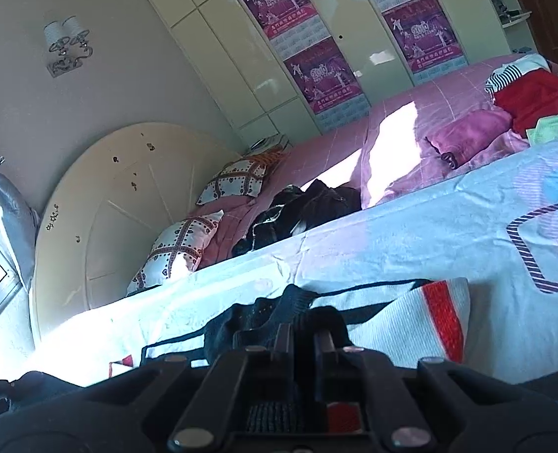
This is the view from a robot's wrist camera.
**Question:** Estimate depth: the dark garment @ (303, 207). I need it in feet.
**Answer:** about 3.6 ft

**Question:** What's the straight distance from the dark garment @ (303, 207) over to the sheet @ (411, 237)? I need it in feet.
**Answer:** about 2.4 ft

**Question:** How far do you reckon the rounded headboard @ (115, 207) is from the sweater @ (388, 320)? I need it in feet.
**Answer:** about 5.2 ft

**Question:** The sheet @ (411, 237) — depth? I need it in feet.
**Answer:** about 1.2 ft

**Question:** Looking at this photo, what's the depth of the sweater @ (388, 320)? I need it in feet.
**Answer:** about 0.9 ft

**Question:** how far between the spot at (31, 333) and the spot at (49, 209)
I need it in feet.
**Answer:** about 1.6 ft

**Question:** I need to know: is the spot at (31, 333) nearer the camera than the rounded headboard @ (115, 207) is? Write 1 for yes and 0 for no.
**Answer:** 1

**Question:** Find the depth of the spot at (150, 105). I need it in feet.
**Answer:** about 6.9 ft

